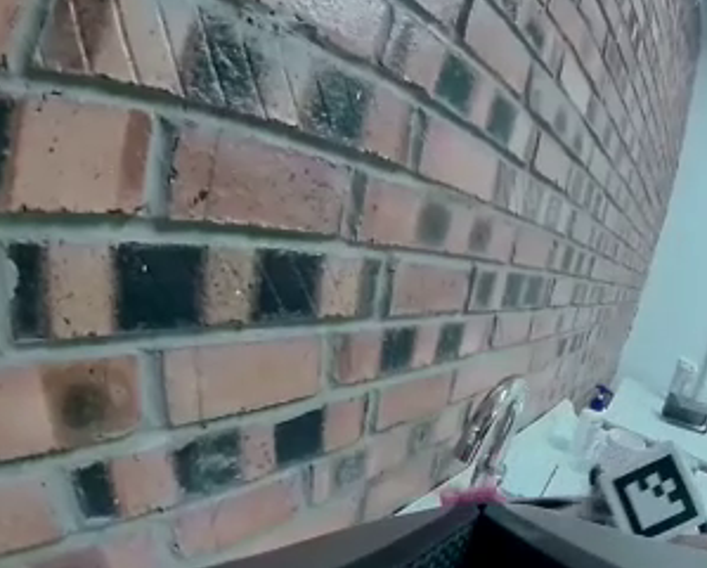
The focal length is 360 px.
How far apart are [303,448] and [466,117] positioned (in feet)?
1.030

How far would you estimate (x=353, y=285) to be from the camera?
10.80 inches

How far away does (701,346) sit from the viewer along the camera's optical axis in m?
0.992

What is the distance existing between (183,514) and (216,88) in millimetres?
261

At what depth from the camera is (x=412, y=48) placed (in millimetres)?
244

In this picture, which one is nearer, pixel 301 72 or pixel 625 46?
pixel 301 72

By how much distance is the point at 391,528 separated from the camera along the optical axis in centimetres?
8.4

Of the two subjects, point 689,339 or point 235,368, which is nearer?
point 235,368

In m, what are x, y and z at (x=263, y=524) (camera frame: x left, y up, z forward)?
(0.087, -0.195, 0.269)

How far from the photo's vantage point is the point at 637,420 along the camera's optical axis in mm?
832

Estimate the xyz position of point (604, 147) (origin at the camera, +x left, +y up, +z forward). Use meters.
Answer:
(-0.413, 0.257, 0.509)

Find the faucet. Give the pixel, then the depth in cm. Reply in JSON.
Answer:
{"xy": [485, 429], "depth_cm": 28.6}

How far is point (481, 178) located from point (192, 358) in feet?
0.941

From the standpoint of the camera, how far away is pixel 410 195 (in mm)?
284

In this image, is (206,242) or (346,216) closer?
(206,242)

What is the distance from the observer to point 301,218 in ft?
0.771

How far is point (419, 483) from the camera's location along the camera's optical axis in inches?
16.19

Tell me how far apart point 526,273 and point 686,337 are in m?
1.293
